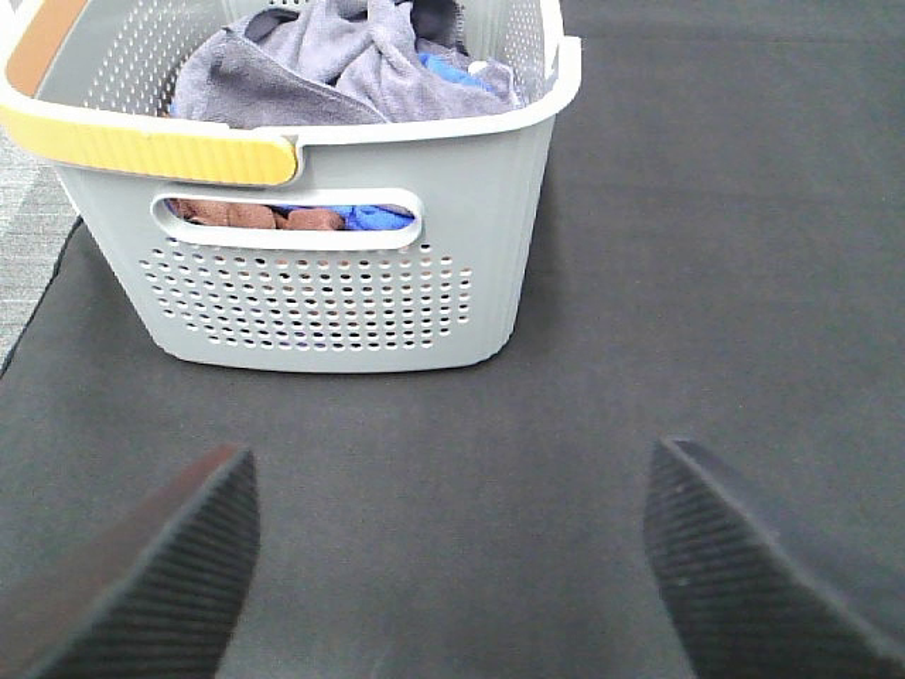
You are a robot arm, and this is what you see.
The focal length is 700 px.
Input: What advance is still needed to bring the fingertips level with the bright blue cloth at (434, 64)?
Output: It's 44.1 cm.
